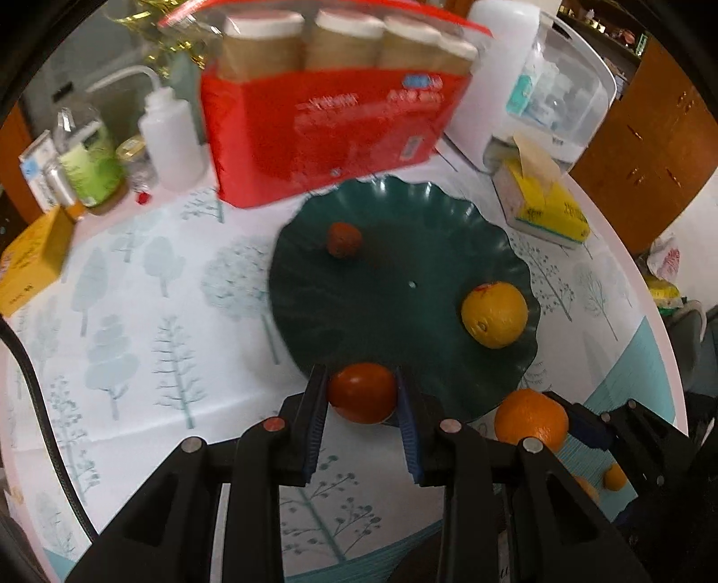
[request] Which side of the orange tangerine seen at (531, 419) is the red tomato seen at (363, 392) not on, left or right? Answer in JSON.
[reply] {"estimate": "right"}
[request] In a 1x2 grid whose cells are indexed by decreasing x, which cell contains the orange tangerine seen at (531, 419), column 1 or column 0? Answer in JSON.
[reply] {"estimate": "column 0"}
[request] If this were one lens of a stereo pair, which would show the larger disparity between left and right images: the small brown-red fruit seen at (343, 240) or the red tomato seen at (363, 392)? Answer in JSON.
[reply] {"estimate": "the red tomato"}
